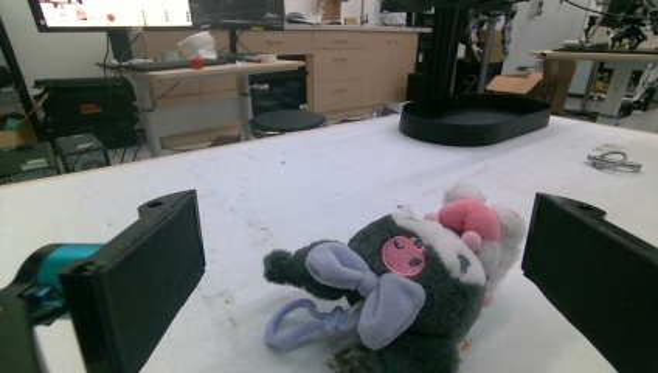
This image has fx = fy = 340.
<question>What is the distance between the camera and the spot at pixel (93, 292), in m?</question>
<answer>0.053</answer>
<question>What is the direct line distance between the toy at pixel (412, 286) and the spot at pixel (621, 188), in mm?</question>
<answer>322</answer>
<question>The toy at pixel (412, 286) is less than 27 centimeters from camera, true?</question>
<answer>yes</answer>
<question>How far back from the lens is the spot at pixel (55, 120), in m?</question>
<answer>2.172</answer>
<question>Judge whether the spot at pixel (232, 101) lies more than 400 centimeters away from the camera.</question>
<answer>no</answer>
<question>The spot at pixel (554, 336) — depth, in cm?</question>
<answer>16.6</answer>
